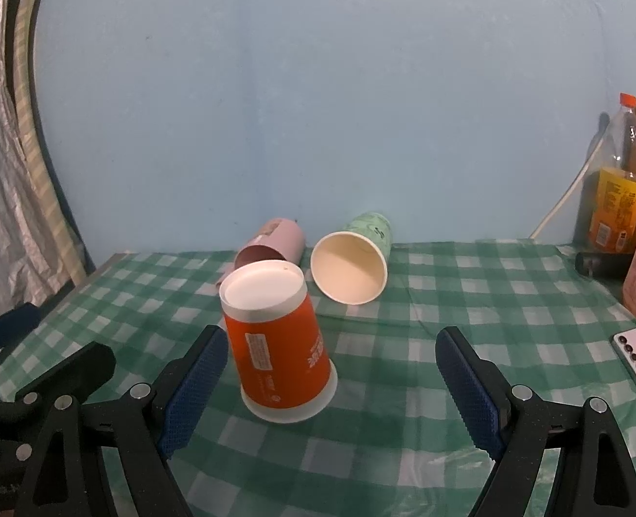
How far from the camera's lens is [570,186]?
33.8 centimetres

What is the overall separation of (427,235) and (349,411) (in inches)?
11.71

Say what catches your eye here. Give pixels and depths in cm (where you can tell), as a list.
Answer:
- orange-capped bottle (619,179)
- green paper cup (354,262): 37.1 cm
- orange cup (276,349): 18.5 cm

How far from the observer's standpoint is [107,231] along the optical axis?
1.732ft

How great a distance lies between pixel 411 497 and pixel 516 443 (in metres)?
0.149

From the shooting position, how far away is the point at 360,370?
0.252 m

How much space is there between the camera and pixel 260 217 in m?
0.455

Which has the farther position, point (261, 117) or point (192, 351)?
point (261, 117)

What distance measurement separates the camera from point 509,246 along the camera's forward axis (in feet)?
1.290

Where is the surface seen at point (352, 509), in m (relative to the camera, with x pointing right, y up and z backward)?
(0.020, -0.162, -0.143)

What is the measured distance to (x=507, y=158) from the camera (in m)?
0.347

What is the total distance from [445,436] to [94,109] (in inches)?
27.57

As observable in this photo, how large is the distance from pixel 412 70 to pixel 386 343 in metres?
0.331

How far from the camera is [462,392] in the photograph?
0.080m

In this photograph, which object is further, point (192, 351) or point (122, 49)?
point (122, 49)

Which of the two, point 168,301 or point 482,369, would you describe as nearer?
point 482,369

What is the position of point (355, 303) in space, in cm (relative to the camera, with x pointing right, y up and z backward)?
(4.1, -5.1, -33.2)

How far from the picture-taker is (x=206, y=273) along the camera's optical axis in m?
0.431
